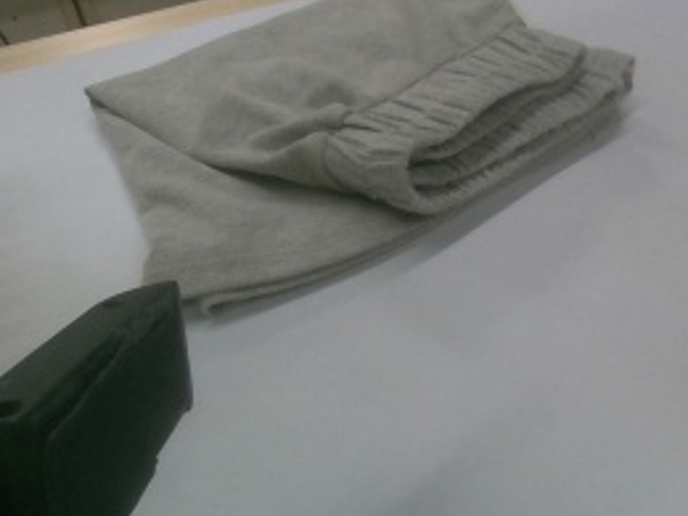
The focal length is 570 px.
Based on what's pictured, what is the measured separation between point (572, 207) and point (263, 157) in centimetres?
13.1

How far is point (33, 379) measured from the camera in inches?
2.70

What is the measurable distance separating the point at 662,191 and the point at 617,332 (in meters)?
0.09

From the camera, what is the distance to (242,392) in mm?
179

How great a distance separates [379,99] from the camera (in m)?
0.24

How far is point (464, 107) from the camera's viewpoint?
0.21 m

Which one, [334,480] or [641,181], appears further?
[641,181]

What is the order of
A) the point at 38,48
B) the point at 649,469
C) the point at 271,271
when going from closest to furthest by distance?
the point at 649,469 < the point at 271,271 < the point at 38,48

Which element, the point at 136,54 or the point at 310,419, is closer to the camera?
the point at 310,419

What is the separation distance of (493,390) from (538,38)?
0.18 metres

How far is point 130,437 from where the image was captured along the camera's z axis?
7.7 cm

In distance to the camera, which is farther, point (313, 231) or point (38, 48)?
point (38, 48)

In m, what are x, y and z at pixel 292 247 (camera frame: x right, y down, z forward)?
(-0.018, -0.004, 0.212)

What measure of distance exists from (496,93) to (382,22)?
106 millimetres

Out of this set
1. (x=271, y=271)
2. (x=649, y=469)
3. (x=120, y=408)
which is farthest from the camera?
(x=271, y=271)

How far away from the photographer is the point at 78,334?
78 millimetres

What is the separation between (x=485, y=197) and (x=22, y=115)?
0.802ft

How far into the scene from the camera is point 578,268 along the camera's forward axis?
208mm

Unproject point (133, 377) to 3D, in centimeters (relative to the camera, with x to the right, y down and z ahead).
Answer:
(-2.8, 1.6, 7.8)

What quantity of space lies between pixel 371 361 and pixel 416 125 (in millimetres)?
91

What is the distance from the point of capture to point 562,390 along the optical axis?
0.17 meters

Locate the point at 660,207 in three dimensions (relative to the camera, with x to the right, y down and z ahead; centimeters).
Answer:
(13.4, -2.1, 23.1)

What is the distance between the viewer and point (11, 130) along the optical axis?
0.30 metres
